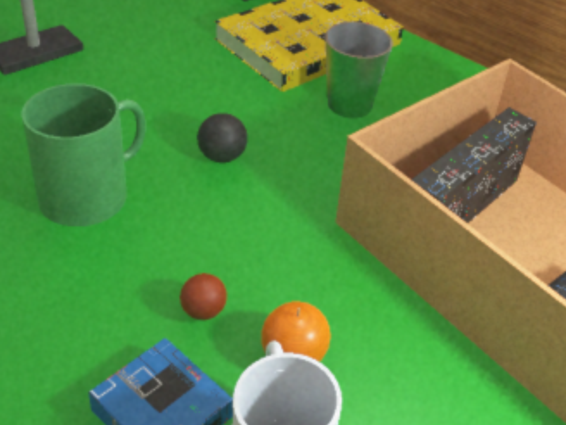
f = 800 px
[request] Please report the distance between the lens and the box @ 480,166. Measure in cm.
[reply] 80.5 centimeters
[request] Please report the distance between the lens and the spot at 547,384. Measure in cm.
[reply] 69.9 centimeters
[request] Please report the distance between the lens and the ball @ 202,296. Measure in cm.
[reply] 73.7 centimeters
